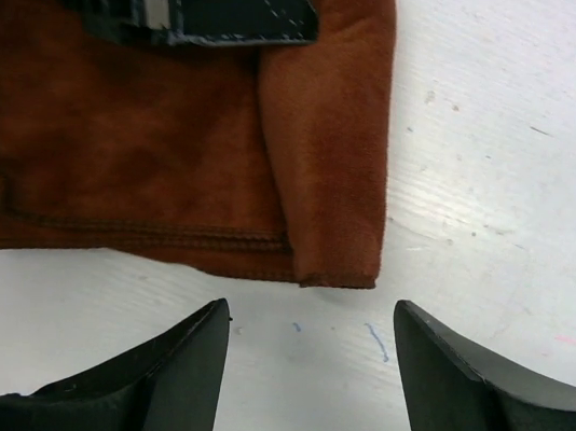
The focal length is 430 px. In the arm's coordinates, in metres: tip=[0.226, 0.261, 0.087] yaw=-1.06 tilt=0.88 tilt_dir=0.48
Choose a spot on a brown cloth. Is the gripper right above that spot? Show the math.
Brown cloth: pixel (228, 162)
Spot straight below the gripper: (307, 293)
Error right in the picture ≈ -0.038 m
Error up in the picture ≈ 0.066 m
Picture right, in the arm's axes = (cos(yaw), sin(yaw)) = (cos(-1.06), sin(-1.06)) = (0.489, -0.872)
Picture up, in the arm's axes = (-sin(yaw), cos(yaw)) = (0.872, 0.489)
Move = error right × picture right + error up × picture up = -0.038 × (0.489, -0.872) + 0.066 × (0.872, 0.489) = (0.039, 0.065) m
New position = tip + move = (0.226, 0.261) + (0.039, 0.065) = (0.265, 0.326) m
Distance to move = √(0.039² + 0.065²) = 0.076 m
Lined up (within 0.02 m)? 0.076 ≥ 0.02, so no
